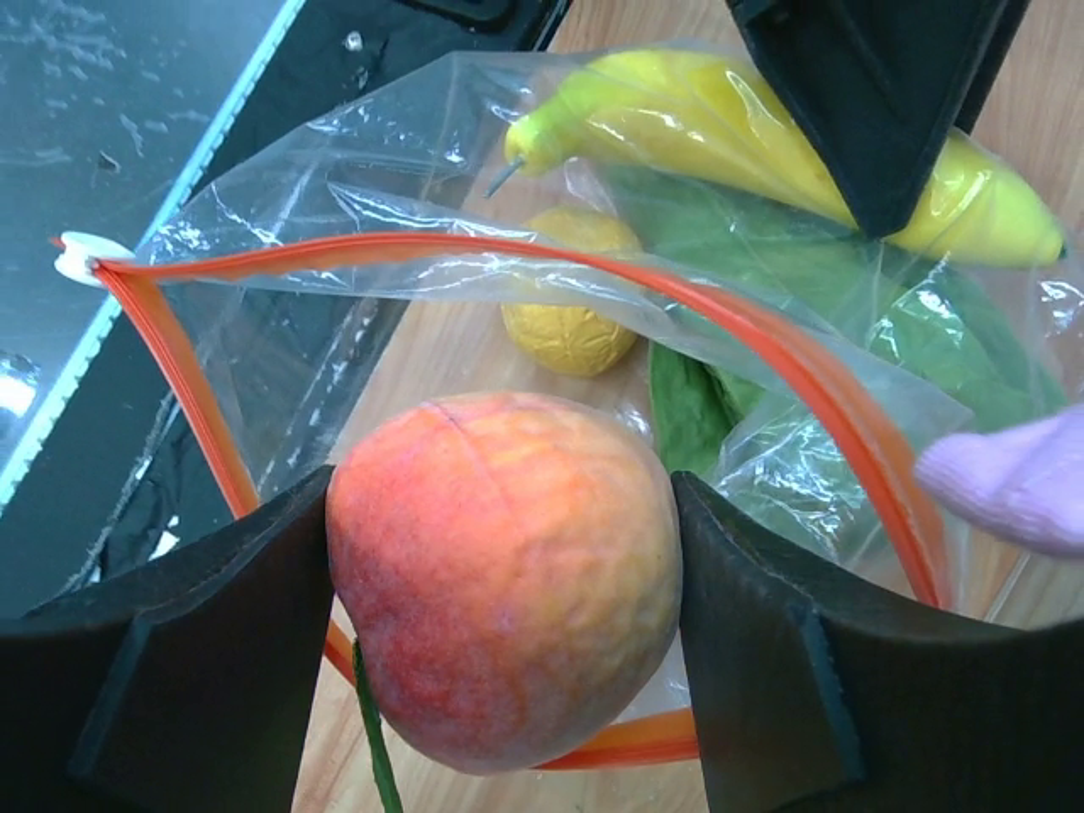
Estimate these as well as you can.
Say how far the yellow banana near column 695, row 114 is from the plastic peach near column 502, row 524. Report lengths in inches. Round it. Answer in JSON.

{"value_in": 6}

1 in wide hole, the plastic peach pass or not
Answer in JSON.

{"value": false}

From where this photo was taken, how far away is the plastic peach? Report lengths in inches. Round it. Answer in JSON.

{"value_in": 4}

